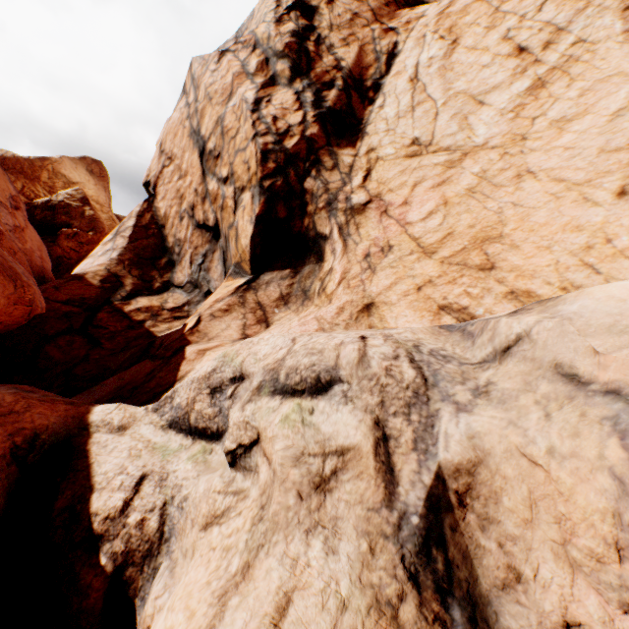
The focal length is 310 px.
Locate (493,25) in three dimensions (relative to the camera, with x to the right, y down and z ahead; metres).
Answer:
(6.91, -11.14, 12.11)

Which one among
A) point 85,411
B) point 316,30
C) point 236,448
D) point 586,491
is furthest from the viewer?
point 316,30

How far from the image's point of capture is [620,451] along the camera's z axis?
1.44 meters

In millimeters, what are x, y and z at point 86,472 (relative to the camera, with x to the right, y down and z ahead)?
(-3821, 2649, 5281)

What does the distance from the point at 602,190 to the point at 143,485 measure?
10947mm

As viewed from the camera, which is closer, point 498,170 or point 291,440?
point 291,440

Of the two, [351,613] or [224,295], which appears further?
[224,295]

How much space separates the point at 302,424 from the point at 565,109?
469 inches

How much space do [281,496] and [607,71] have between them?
541 inches

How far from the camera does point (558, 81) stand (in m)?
9.90

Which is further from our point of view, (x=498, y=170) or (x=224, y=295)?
(x=224, y=295)

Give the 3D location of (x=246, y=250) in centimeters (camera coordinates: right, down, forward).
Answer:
(-279, -263, 1285)

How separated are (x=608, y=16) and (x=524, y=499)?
608 inches

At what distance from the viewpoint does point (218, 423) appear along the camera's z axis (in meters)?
5.34

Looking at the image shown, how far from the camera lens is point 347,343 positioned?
11.1 ft

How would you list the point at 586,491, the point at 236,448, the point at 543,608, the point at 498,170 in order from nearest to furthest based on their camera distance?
the point at 586,491 < the point at 543,608 < the point at 236,448 < the point at 498,170

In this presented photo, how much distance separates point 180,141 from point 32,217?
34.3 metres

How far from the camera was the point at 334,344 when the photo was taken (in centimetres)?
352

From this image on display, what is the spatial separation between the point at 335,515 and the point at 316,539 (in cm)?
22

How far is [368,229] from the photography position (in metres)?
10.7

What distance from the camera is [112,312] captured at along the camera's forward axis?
1507 centimetres

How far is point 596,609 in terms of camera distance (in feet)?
4.94

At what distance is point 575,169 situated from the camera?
788 cm
